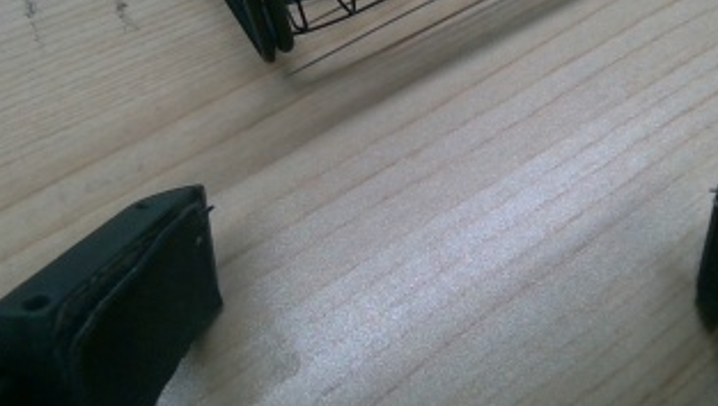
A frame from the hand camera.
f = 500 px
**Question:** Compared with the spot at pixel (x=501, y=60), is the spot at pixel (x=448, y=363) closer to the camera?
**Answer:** yes

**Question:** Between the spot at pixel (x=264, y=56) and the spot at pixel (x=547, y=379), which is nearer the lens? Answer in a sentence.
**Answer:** In this photo, of the spot at pixel (x=547, y=379) and the spot at pixel (x=264, y=56), the one closer to the camera is the spot at pixel (x=547, y=379).

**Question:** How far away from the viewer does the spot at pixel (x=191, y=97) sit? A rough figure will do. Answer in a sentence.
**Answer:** Measured from the camera, the spot at pixel (x=191, y=97) is 128 mm away.

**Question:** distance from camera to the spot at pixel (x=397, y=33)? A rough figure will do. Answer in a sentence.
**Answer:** The estimated depth of the spot at pixel (x=397, y=33) from the camera is 130 mm.

